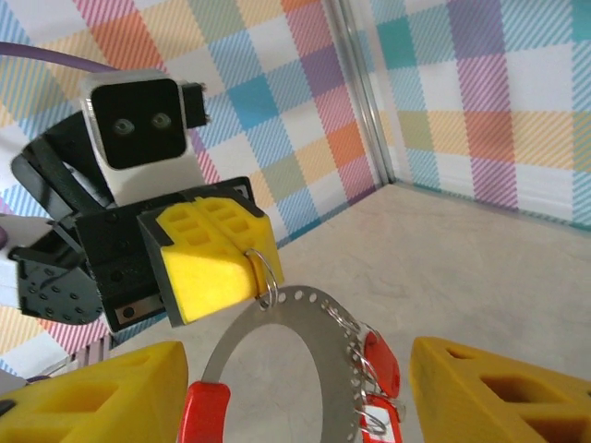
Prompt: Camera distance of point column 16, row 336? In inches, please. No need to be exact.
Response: Approx. 27 in

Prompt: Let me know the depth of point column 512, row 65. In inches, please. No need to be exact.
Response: Approx. 20 in

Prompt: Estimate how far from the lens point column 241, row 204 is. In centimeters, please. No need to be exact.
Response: Approx. 18 cm

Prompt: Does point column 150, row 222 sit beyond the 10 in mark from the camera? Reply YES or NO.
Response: NO

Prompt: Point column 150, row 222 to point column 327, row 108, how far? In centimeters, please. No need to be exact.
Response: Approx. 72 cm

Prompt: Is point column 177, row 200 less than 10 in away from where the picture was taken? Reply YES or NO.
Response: YES

